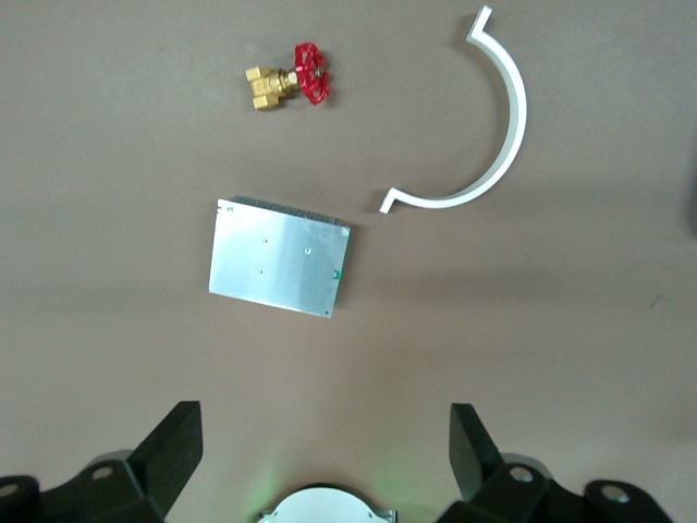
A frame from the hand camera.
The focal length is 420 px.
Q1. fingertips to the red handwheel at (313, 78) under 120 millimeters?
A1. no

